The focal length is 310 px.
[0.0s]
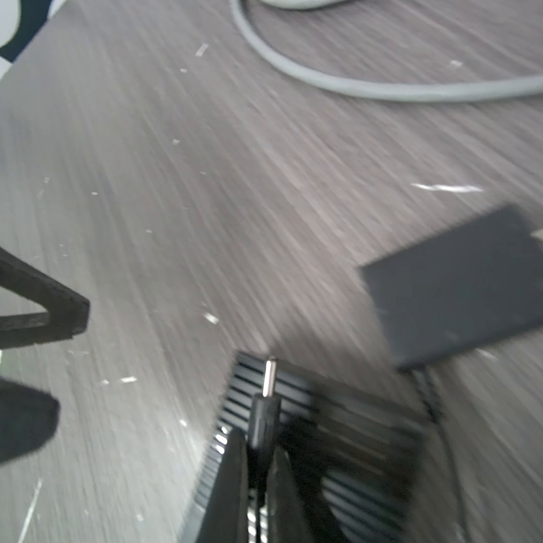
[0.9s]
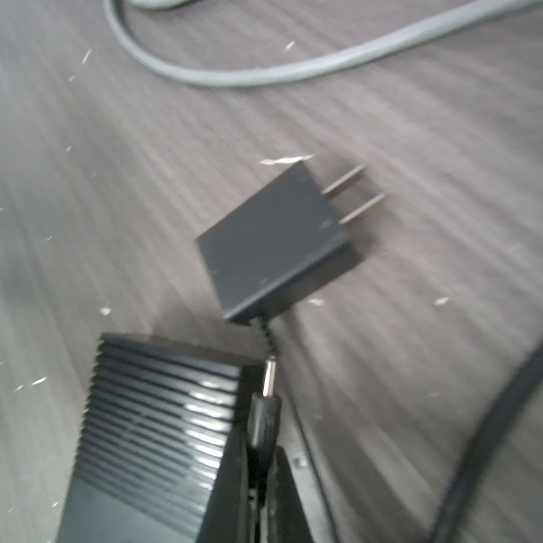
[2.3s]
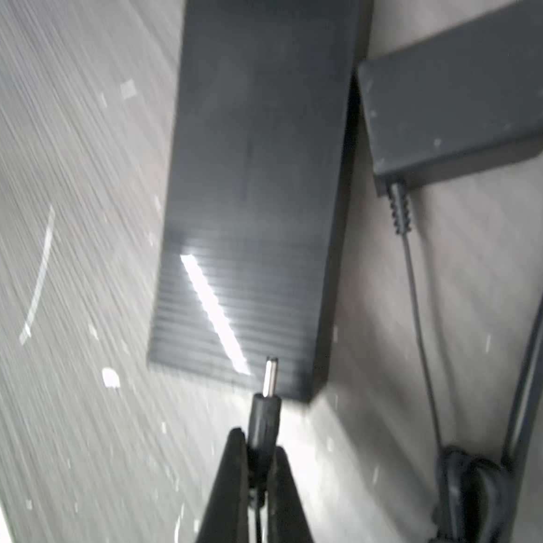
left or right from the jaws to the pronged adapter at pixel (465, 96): Right.
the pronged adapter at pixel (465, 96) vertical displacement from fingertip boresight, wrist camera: Up 0.091 meters.
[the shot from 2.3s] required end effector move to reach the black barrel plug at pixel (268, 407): Left 0.000 meters / up 0.024 meters / back 0.003 meters.
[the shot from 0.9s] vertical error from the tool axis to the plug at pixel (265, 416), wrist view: Up 0.022 meters.
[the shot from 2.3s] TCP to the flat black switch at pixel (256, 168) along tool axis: 0.053 meters.
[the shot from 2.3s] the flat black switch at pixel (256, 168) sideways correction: Left 0.004 meters.
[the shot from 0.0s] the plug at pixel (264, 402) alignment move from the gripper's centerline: Left 0.001 meters / up 0.025 meters.
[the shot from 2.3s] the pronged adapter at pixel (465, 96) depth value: 0.086 meters.
